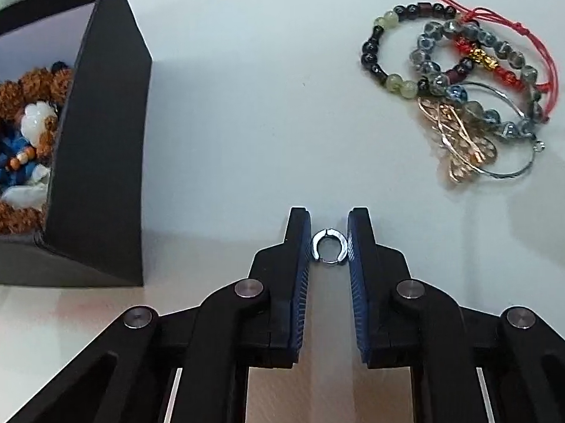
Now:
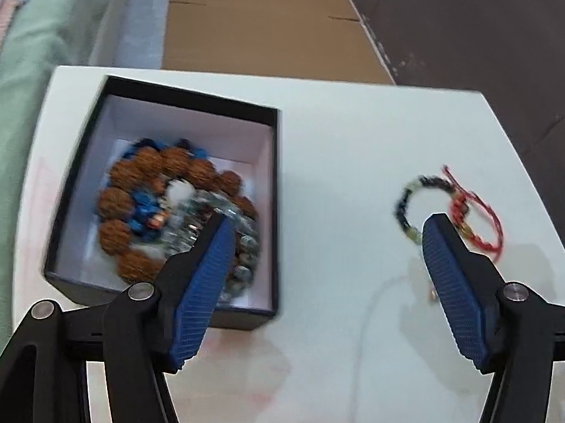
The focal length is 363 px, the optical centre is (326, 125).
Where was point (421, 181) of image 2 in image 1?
[397, 12]
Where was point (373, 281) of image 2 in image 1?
[331, 175]
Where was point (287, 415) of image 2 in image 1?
hidden
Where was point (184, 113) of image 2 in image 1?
[33, 28]
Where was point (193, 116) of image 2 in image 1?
[43, 27]
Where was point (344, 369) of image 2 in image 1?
hidden
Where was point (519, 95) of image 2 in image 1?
out of view
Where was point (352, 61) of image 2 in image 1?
out of view
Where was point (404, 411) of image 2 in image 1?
hidden
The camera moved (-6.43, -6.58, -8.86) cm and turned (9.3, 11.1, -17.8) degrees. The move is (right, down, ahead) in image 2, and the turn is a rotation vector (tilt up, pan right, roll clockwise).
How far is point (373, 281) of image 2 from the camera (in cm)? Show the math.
In image 1: (331, 175)
Lens distortion: too large to triangulate
Estimated depth: about 22.0 cm
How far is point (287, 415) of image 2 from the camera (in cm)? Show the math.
In image 1: hidden, so can't triangulate
Estimated depth: about 14.8 cm
